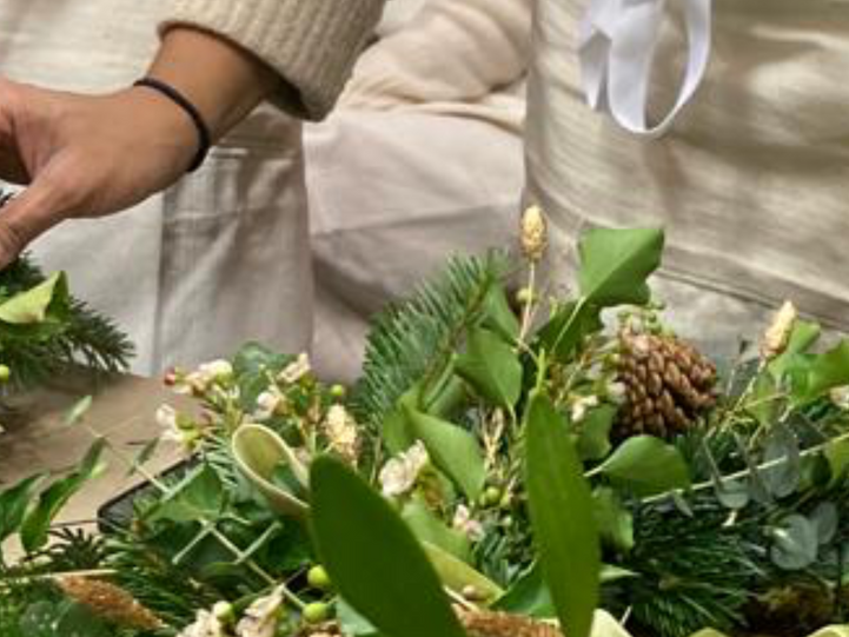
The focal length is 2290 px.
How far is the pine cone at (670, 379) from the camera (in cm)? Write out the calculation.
Endpoints: (663, 331), (663, 441)
True size ≈ 3.4 cm
Apparent size = 441 - 331 = 110 px
Depth = focal length * true size / apparent size = 2290 * 3.4 / 110 = 70.8 cm
